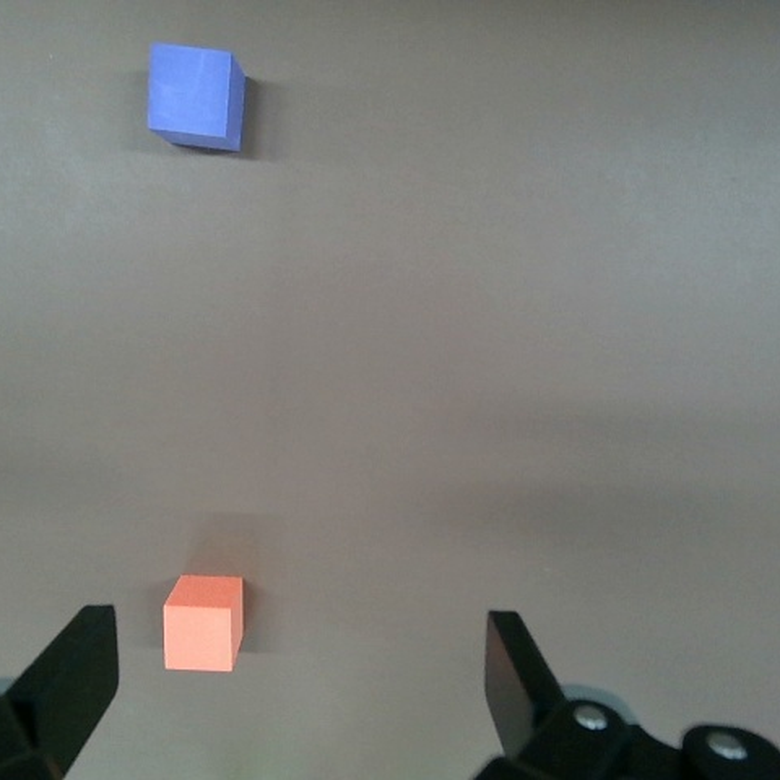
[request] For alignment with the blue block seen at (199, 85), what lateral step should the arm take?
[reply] 9.6 cm to the left
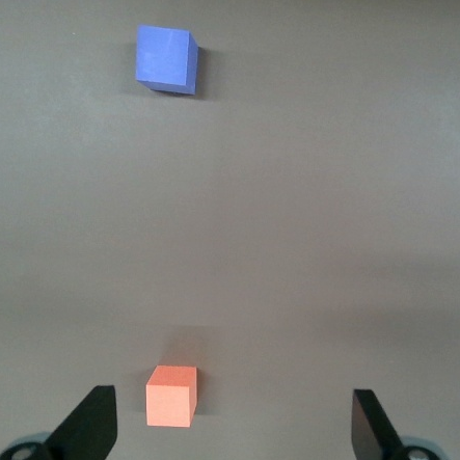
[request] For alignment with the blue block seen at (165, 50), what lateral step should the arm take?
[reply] 9.9 cm to the left
